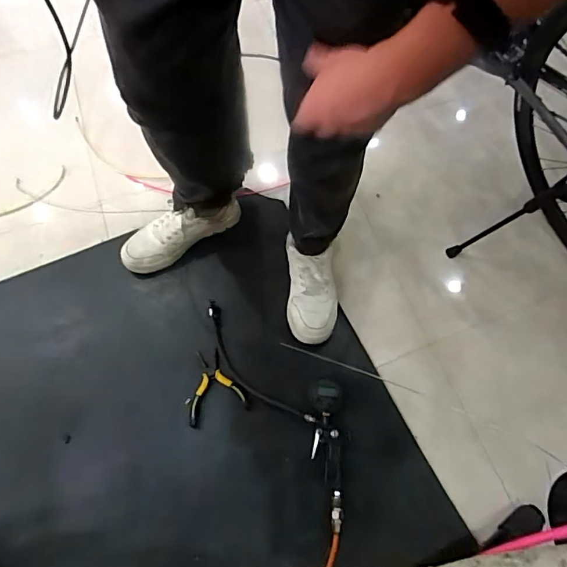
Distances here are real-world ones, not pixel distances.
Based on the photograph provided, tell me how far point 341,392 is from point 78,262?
2.208 feet

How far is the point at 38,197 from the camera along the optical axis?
3.843 feet

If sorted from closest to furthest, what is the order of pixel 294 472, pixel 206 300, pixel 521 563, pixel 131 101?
pixel 521 563, pixel 131 101, pixel 294 472, pixel 206 300

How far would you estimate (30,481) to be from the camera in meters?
0.939

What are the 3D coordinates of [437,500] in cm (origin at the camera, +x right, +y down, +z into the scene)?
(29.4, 40.7, 89.3)

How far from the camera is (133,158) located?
119.0cm

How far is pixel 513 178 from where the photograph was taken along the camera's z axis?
3.647 ft

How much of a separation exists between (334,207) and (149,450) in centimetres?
57.5

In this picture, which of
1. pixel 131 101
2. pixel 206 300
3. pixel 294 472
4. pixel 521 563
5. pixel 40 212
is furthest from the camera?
pixel 40 212

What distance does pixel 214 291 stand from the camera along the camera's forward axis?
1.028 meters

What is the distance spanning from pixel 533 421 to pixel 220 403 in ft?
2.124

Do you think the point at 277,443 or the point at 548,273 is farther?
the point at 548,273

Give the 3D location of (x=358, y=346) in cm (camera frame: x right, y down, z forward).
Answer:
(16.6, 13.5, 100.9)

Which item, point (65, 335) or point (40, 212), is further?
point (40, 212)

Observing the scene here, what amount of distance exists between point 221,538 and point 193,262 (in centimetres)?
53.2

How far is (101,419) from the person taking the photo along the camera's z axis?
935 millimetres

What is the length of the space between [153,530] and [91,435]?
0.207 meters

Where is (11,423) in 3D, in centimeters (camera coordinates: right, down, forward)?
(-52.3, 26.5, 95.8)

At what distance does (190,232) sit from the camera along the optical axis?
101.3 centimetres

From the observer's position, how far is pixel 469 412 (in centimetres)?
96.6

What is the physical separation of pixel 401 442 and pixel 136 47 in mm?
822

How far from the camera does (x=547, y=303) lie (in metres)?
1.034

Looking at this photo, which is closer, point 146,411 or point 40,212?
point 146,411
